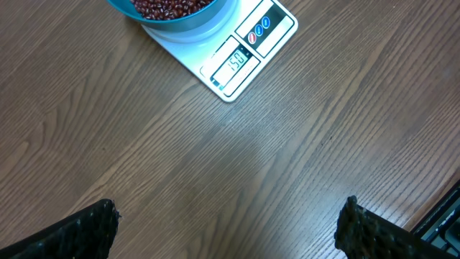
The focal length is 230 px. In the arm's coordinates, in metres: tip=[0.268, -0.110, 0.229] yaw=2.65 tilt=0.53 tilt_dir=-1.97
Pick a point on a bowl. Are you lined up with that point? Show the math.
Bowl: pixel (191, 26)
Going straight down, the gripper lands at: (238, 165)
Gap right in the picture ~ -0.057 m
Gap up in the picture ~ 0.169 m
Picture right, in the arm's axes = (cos(yaw), sin(yaw)) = (cos(2.65), sin(2.65)) = (-0.882, 0.472)
Picture up, in the arm's axes = (-sin(yaw), cos(yaw)) = (-0.472, -0.882)
Move = gap right * picture right + gap up * picture up = -0.057 * (-0.882, 0.472) + 0.169 * (-0.472, -0.882) = (-0.029, -0.176) m
Target = tip + move = (0.268, -0.110) + (-0.029, -0.176) = (0.239, -0.286) m
Distance to move = sqrt((-0.029)**2 + (-0.176)**2) = 0.178 m
Lined up (within 0.02 m)? 0.178 >= 0.02, so no
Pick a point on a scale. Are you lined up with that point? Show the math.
Scale: pixel (269, 32)
Going straight down, the gripper lands at: (238, 165)
Gap right in the picture ~ 0.042 m
Gap up in the picture ~ 0.185 m
Picture right, in the arm's axes = (cos(yaw), sin(yaw)) = (cos(2.65), sin(2.65)) = (-0.882, 0.472)
Picture up, in the arm's axes = (-sin(yaw), cos(yaw)) = (-0.472, -0.882)
Move = gap right * picture right + gap up * picture up = 0.042 * (-0.882, 0.472) + 0.185 * (-0.472, -0.882) = (-0.124, -0.143) m
Target = tip + move = (0.268, -0.110) + (-0.124, -0.143) = (0.144, -0.253) m
Distance to move = sqrt((-0.124)**2 + (-0.143)**2) = 0.189 m
Lined up (within 0.02 m)? 0.189 >= 0.02, so no
